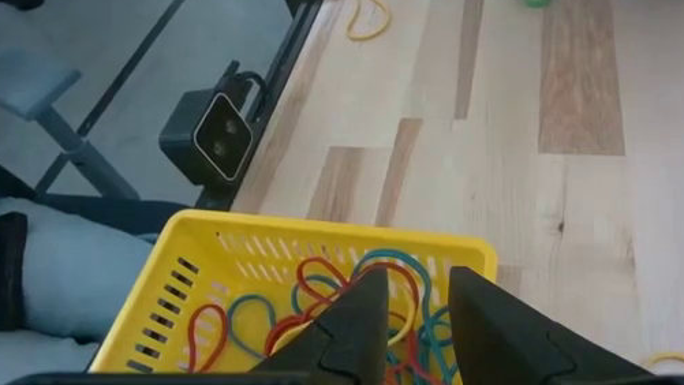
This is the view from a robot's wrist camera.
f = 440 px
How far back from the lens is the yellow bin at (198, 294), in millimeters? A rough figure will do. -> About 225 mm from the camera.
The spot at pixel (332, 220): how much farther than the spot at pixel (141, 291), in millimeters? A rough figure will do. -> It's 63 mm farther away.
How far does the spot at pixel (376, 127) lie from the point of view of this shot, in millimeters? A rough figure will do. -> 295 mm from the camera.
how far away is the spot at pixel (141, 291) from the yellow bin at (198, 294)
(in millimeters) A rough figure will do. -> Roughly 32 mm.
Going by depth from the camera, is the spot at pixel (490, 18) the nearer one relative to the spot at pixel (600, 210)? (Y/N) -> N
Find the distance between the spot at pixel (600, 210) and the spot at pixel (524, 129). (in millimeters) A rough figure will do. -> About 68 mm.
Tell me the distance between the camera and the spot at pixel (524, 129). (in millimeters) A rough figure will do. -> The camera is 263 mm from the spot at pixel (524, 129).
